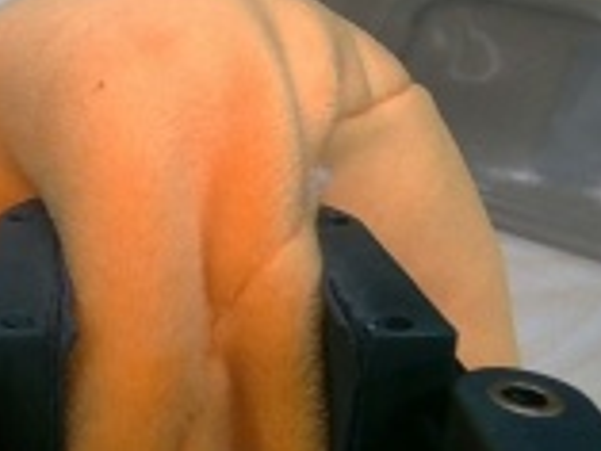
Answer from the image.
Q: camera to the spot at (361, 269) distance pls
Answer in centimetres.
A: 9.2 cm
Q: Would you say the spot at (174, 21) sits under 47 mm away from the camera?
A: no
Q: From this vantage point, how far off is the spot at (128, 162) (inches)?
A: 3.5 in
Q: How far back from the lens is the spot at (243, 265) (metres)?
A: 0.090 m
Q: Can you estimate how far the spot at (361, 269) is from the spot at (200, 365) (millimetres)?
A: 20 mm
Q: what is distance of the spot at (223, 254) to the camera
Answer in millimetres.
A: 91 mm
